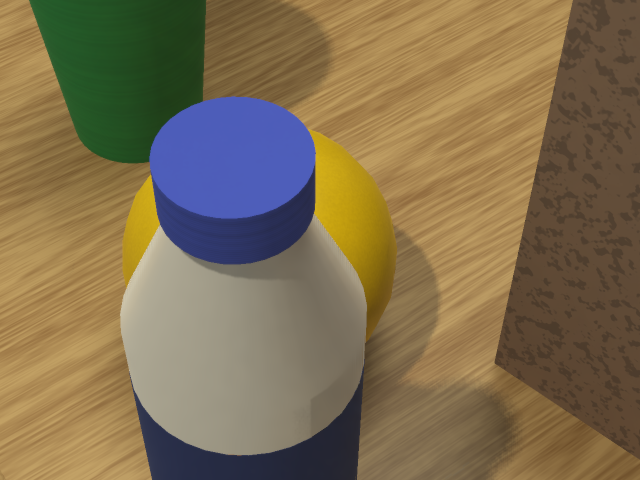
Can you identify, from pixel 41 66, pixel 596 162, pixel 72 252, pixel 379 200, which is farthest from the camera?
pixel 41 66

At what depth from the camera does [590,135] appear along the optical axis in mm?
287

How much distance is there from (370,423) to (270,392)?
13.1 cm

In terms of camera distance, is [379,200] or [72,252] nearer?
[379,200]

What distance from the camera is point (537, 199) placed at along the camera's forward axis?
1.032ft

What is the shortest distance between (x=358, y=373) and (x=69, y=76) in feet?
0.613

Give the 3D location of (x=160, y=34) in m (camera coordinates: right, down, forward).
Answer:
(-0.050, -0.065, 0.381)

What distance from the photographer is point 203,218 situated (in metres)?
0.210

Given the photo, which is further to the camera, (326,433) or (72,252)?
(72,252)

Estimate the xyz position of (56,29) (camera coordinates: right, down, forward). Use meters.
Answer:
(-0.083, -0.066, 0.380)

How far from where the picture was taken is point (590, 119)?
0.284 m

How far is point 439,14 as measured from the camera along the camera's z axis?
481mm

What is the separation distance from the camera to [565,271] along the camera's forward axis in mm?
325

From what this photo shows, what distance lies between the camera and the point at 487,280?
0.398 metres

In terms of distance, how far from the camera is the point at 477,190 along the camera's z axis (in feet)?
1.386

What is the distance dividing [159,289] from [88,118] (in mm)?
193

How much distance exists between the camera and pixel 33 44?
0.468 meters

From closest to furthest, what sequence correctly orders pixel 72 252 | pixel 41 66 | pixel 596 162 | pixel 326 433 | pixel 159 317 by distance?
pixel 159 317
pixel 326 433
pixel 596 162
pixel 72 252
pixel 41 66

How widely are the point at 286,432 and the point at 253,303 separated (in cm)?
3.5

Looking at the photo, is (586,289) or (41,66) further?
(41,66)

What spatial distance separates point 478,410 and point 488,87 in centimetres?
14.1

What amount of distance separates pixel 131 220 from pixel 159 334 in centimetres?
11.0

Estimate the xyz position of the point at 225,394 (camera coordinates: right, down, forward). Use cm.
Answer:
(-1.9, 3.0, 23.7)
